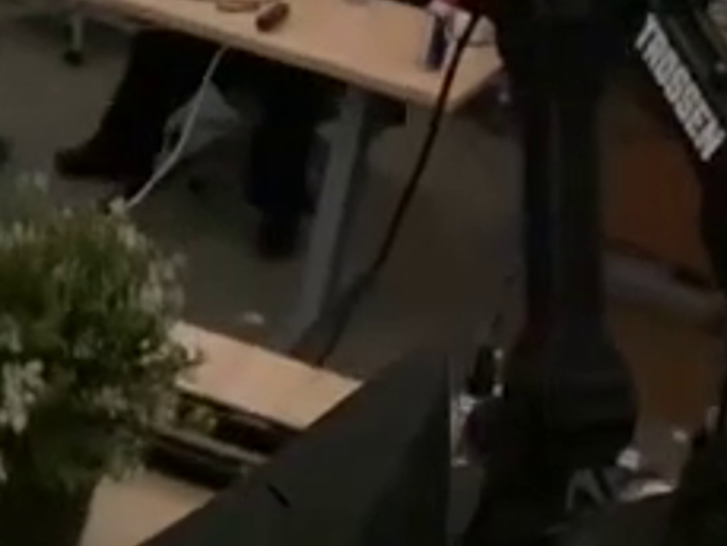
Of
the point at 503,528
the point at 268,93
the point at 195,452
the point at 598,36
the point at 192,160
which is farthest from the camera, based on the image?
the point at 192,160

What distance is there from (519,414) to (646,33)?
26.0cm

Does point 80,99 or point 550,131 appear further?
point 80,99

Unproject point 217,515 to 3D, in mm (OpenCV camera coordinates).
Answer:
(-9, 16, 72)

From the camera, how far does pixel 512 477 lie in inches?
26.97

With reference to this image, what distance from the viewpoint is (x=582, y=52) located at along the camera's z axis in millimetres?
615

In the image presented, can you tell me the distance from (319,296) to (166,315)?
203.3 cm

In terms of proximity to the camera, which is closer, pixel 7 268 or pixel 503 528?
pixel 7 268

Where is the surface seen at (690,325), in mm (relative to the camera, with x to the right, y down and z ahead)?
(827, 134, 2522)

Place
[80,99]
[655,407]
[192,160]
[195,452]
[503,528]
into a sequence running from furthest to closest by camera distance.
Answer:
1. [80,99]
2. [192,160]
3. [655,407]
4. [195,452]
5. [503,528]

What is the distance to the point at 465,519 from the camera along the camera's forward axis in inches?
27.23

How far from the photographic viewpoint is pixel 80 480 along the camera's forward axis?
1.843ft

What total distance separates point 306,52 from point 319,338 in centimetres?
79.6

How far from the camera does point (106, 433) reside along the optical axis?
557 mm

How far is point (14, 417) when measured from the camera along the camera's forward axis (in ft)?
1.709

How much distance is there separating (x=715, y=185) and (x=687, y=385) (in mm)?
2116

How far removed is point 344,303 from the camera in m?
2.853

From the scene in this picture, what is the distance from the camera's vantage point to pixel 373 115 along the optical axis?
2451 millimetres

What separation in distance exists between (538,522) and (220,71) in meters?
2.239

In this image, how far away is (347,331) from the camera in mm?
2753

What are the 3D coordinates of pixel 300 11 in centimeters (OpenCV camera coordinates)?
(-14.5, -62.3, 246.6)

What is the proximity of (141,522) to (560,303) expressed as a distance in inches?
12.09

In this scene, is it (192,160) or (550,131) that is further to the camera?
(192,160)
